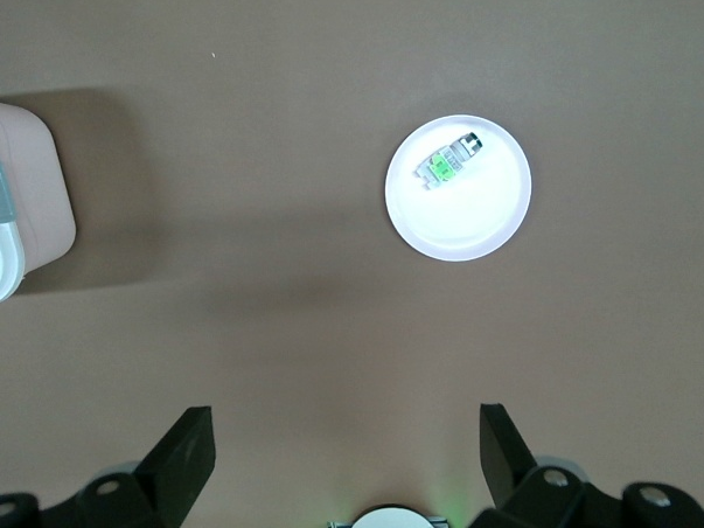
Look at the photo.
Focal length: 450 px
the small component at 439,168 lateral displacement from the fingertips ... right 92 mm
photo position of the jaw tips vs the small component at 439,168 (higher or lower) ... lower
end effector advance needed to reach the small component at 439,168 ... 402 mm
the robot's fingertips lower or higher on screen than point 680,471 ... higher
